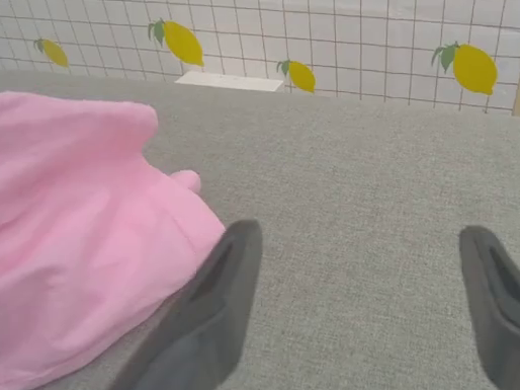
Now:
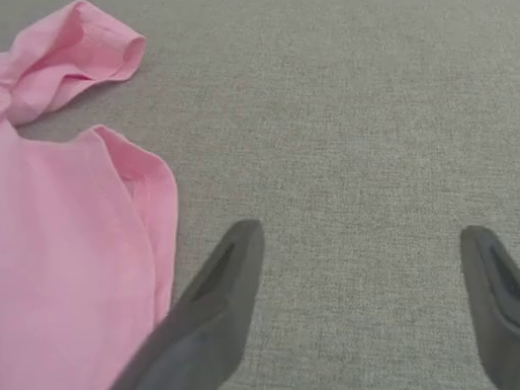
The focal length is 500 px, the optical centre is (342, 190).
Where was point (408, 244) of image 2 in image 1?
out of view
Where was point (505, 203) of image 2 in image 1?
out of view
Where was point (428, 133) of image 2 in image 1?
out of view
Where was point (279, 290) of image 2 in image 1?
out of view
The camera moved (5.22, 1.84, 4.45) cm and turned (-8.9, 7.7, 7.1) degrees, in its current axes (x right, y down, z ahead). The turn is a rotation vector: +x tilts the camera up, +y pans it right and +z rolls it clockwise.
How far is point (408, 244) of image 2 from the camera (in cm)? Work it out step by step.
Match in image 1: out of view, so can't triangulate
Depth ≈ 19.4 cm
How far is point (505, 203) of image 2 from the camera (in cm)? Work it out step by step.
Match in image 1: out of view, so can't triangulate
Depth ≈ 20.9 cm
